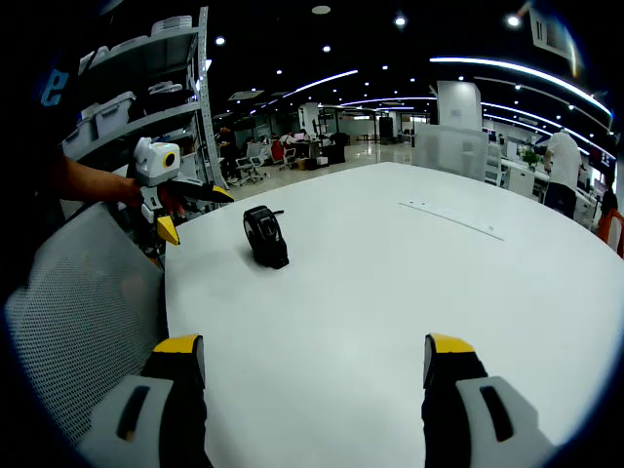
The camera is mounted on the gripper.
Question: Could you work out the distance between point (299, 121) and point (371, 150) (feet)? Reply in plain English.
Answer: The distance from point (299, 121) to point (371, 150) is 7.8ft.

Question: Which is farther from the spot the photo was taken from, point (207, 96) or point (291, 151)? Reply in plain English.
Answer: Depth comparison of point (207, 96) and point (291, 151): the farther is point (291, 151).

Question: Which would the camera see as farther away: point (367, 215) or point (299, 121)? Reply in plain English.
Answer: Of point (367, 215) and point (299, 121), the one farther from the camera is point (299, 121).

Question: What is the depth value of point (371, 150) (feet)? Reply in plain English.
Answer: The range from the camera to point (371, 150) is 16.9ft.

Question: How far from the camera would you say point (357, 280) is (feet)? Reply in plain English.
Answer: The distance from the camera to point (357, 280) comes out to 0.9ft.

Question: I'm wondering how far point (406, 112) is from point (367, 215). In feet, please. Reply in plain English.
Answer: A string stretched from point (367, 215) to point (406, 112) would measure 21.6ft.

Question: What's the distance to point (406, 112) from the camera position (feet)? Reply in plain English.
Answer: Point (406, 112) has a depth from the camera of 16.5ft.

